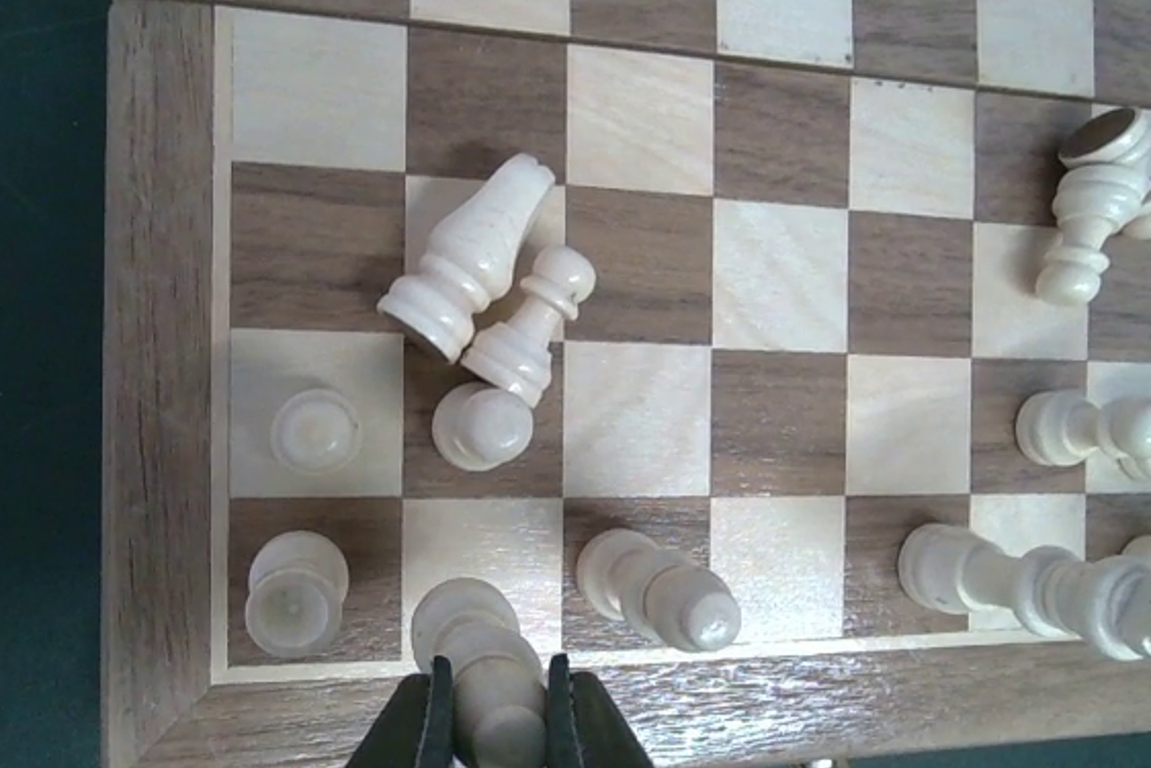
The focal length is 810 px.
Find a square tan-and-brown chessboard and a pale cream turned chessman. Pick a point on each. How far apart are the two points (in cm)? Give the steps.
Square tan-and-brown chessboard: pixel (797, 150), depth ≈ 16.4 cm
Pale cream turned chessman: pixel (1098, 205), depth ≈ 16.5 cm
Offset in the image plane ≈ 6.4 cm
Depth offset = 16.5 − 16.4 = 0.1 cm
Distance = √(offset in the image plane² + depth offset²) = √(6.4² + 0.1²) = 6.4 cm
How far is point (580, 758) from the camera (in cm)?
6.8
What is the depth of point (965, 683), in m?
0.173
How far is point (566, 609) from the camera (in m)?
0.155
